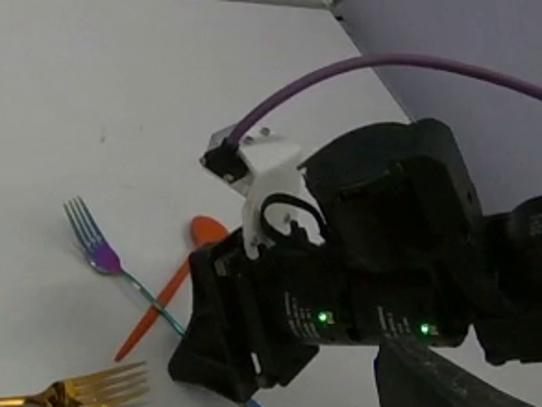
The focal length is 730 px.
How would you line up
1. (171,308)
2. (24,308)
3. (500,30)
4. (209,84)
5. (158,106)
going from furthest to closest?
(500,30)
(209,84)
(158,106)
(171,308)
(24,308)

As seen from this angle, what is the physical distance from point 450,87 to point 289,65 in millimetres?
233

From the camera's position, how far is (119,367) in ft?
1.553

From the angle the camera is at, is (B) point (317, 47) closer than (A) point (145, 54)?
No

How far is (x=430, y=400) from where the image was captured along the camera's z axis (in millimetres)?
115

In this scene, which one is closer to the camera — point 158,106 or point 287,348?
point 287,348

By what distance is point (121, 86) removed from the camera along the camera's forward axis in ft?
2.187

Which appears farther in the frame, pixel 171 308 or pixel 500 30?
pixel 500 30

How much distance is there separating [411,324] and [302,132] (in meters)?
0.428

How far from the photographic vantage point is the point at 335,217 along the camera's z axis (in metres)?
0.355

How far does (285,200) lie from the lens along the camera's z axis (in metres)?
0.408

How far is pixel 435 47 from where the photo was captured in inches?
38.26

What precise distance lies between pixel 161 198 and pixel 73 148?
0.272ft

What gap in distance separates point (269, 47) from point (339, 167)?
526 mm

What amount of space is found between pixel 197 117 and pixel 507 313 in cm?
41.4

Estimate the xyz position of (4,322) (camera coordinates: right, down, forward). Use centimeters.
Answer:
(-17.2, 7.7, 44.9)

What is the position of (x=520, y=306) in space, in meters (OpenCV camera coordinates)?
(0.118, 0.049, 0.353)

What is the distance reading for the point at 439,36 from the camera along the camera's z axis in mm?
966

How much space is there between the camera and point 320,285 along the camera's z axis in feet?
1.313

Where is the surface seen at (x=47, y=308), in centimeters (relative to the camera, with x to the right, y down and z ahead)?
(-15.1, 7.0, 47.4)

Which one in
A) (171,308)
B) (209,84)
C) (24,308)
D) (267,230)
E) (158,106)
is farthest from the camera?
(209,84)

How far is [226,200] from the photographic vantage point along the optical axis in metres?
0.645

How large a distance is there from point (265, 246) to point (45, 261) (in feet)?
0.572
